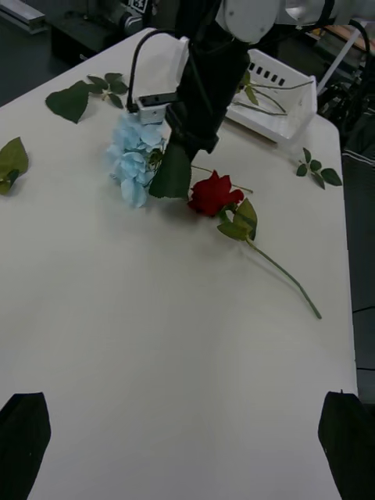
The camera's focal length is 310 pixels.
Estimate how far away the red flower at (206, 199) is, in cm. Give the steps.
True size ≈ 7.7 cm
Edges: (193, 209), (230, 183)
Size in the image = √((230 - 193)² + (209 - 183)²) = 45 px
Distance from the camera = focal length · true size / size in the image = 310 · 7.7 / 45 = 53.0 cm
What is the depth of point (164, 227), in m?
0.502
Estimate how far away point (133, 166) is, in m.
0.457
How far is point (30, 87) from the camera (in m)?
1.798
